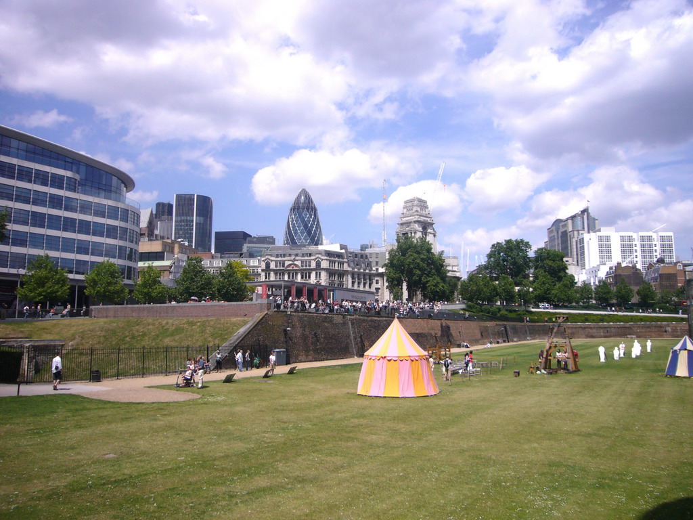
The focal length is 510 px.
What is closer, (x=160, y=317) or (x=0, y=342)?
(x=0, y=342)

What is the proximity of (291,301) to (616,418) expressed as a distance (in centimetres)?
3050

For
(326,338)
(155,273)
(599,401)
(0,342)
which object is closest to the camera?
(599,401)

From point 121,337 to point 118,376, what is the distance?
474 inches

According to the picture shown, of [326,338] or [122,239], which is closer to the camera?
[326,338]

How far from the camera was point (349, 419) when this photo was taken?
56.7 ft

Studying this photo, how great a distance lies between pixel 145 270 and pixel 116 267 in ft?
29.9

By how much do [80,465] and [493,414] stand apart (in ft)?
43.9

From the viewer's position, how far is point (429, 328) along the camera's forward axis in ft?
194

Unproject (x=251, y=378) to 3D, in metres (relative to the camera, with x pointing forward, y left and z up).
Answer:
(29.23, 5.44, -6.75)

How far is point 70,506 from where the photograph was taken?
29.8 ft

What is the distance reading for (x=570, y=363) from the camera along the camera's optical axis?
34.2 meters

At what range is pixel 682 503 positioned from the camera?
9617mm

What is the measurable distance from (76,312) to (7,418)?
3755 cm

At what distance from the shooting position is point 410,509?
364 inches

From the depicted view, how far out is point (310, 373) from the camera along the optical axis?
3253cm

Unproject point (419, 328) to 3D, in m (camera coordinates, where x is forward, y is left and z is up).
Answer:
(57.25, -8.15, -7.69)

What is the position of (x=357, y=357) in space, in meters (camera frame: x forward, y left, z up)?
(46.53, -1.02, -8.90)

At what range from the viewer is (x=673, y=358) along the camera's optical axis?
30.5m

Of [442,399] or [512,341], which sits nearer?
[442,399]

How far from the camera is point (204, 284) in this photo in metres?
69.8

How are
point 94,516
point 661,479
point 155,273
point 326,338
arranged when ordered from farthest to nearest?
point 155,273, point 326,338, point 661,479, point 94,516

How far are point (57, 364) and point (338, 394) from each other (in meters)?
12.8
